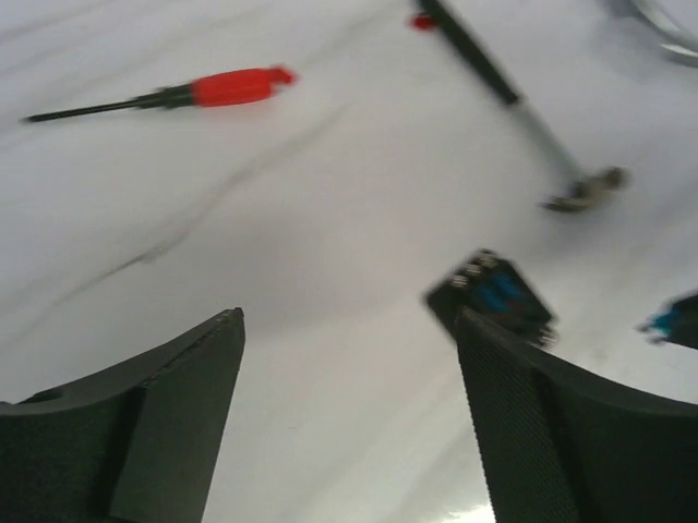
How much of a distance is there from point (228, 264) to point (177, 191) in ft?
0.203

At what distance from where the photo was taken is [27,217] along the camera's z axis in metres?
0.262

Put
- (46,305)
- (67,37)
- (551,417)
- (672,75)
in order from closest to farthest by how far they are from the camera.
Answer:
1. (551,417)
2. (46,305)
3. (67,37)
4. (672,75)

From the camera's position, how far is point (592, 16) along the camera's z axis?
438 mm

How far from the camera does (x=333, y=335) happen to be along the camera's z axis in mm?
285

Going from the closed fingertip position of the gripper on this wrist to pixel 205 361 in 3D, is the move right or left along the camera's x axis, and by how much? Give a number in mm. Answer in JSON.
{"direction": "left", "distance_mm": 32}

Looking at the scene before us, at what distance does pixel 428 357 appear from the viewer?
29.5 centimetres

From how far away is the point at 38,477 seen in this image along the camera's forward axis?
58 millimetres

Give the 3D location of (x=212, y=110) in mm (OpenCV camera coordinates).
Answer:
(-100, -112, 310)

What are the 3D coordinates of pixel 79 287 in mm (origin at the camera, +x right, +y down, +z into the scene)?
(-164, 14, 258)

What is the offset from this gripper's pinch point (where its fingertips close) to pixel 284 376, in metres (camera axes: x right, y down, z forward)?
(-0.035, 0.054, 0.120)

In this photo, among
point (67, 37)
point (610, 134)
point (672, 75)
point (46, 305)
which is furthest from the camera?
point (672, 75)

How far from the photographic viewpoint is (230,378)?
5.30 inches

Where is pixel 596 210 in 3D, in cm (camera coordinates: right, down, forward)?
(21.3, -4.5, 36.6)

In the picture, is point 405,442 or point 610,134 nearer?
point 405,442

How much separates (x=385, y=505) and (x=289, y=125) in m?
0.269

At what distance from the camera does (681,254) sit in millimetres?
374

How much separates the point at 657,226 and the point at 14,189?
19.59 inches

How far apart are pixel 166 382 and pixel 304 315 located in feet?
0.636

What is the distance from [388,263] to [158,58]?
22.8 cm

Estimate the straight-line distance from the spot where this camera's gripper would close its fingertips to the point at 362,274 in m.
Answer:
0.153

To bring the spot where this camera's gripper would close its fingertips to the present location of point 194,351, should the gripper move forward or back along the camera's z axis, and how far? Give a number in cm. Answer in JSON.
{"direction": "back", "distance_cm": 4.4}

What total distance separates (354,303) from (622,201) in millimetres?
266

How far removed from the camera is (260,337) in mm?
274

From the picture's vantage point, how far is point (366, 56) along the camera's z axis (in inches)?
14.06

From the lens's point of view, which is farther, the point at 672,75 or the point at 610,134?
the point at 672,75

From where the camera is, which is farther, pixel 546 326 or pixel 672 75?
pixel 672 75
